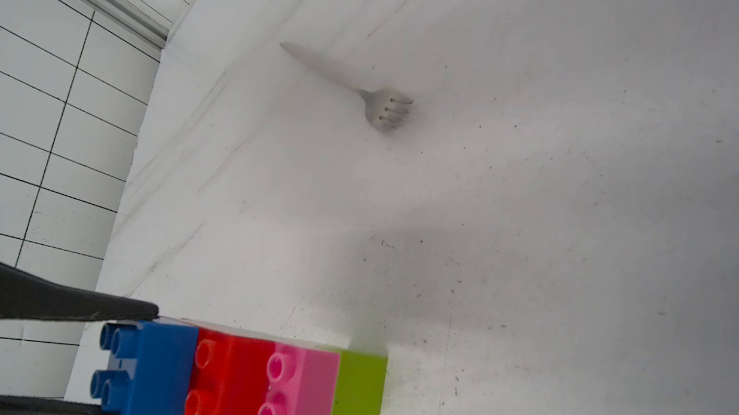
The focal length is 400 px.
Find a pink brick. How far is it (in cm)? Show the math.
Location: (294, 412)
Opposite edges: (267, 392), (331, 403)
Size in the image = √((331 − 267)² + (403 − 392)²) = 65 px
Real size ≈ 2.5 cm
Depth = focal length × real size ÷ size in the image = 400 × 2.5 ÷ 65 = 15.4 cm
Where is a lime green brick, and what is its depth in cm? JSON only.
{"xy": [358, 394], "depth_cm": 21.2}
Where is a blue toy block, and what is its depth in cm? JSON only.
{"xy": [139, 387], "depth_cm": 13.5}
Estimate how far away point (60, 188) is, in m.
0.64
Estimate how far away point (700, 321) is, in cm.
14.4
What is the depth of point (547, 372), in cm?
17.3
